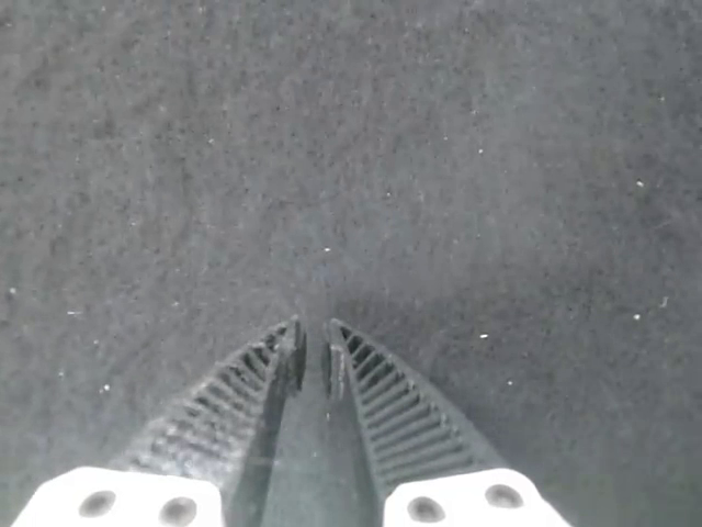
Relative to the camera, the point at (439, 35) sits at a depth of 14.9 cm.
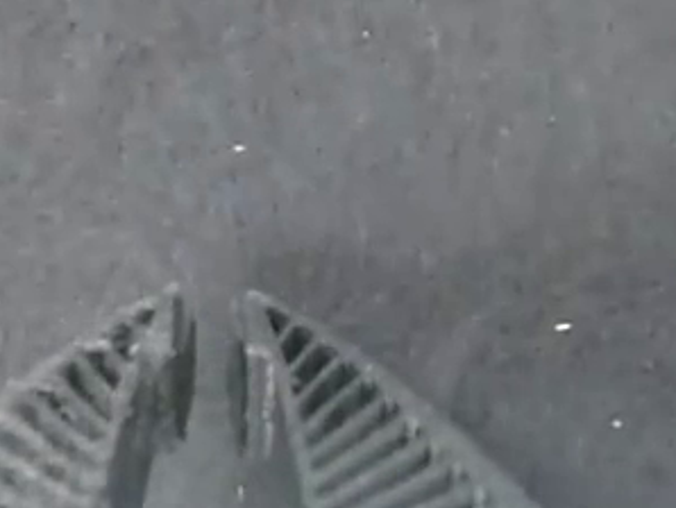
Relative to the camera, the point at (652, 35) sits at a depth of 14.6 cm.
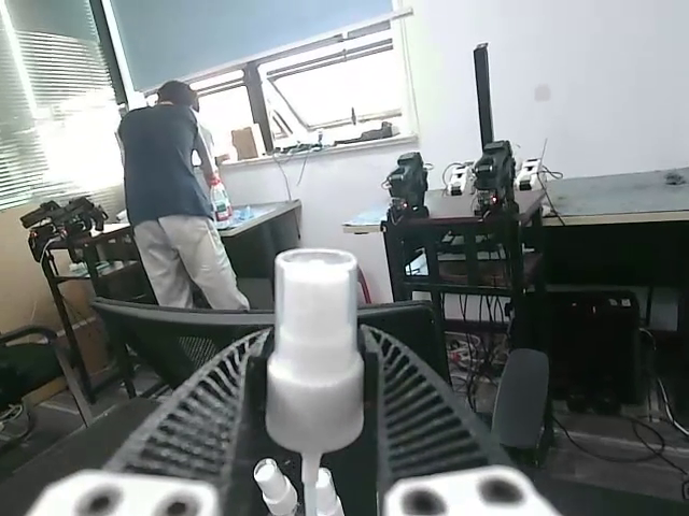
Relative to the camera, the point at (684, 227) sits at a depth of 139.6 cm.
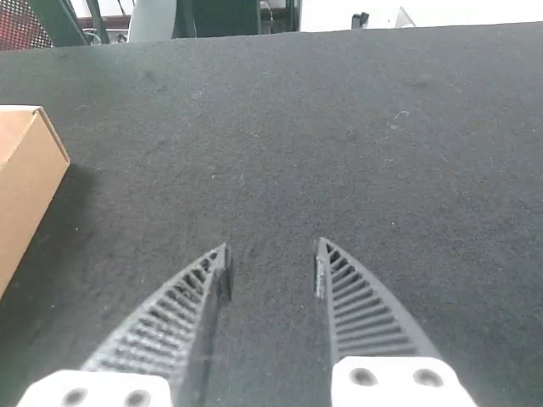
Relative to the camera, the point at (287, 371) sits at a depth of 18.7 cm.
